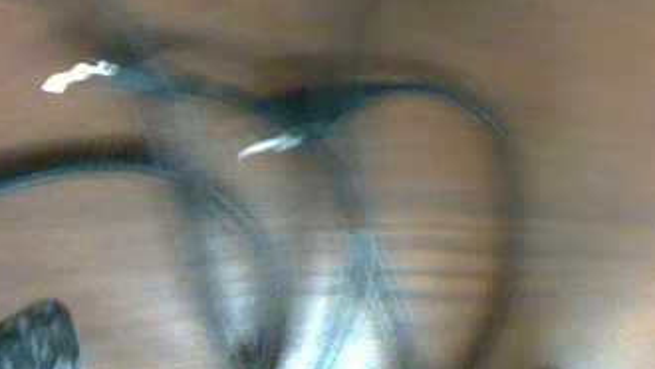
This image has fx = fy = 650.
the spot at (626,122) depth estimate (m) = 0.333
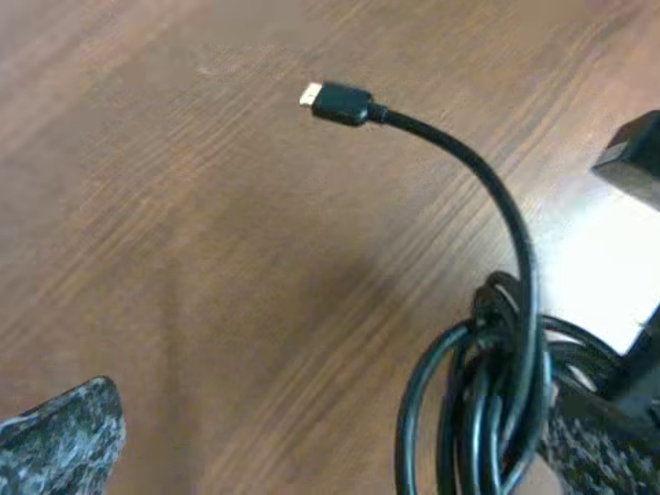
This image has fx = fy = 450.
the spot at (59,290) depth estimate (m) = 0.277
